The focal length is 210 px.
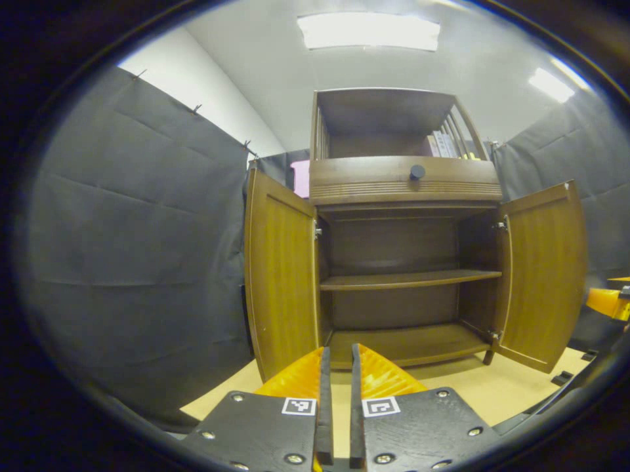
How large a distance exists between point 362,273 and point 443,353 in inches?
20.43

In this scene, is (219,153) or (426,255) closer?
(426,255)

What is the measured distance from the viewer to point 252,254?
316 mm

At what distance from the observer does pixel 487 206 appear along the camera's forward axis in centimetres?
47.6

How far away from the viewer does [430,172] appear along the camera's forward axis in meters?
0.524

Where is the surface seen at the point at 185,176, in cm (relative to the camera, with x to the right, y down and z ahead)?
(-77.4, -39.7, 103.1)

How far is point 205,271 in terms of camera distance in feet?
3.697

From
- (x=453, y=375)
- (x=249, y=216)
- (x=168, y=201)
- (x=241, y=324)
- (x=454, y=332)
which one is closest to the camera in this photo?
(x=249, y=216)

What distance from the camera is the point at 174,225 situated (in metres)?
0.958

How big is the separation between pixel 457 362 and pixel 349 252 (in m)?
0.723

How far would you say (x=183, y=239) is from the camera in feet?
3.304

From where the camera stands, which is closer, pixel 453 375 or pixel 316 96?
pixel 453 375

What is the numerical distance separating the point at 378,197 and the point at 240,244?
3.830ft

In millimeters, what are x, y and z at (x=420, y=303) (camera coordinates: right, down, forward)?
(485, 357, 843)

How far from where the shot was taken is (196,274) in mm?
1059

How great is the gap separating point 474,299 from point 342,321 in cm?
61.0

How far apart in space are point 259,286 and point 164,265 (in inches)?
34.76

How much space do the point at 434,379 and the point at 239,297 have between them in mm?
1282

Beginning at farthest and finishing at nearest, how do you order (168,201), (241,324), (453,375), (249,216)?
(241,324) > (168,201) > (453,375) > (249,216)

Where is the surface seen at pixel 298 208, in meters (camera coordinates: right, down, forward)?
(-0.040, -0.075, 0.492)

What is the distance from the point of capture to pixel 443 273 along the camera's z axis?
0.633m

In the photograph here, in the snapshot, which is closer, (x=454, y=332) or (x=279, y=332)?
(x=279, y=332)

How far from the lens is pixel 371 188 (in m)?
0.559
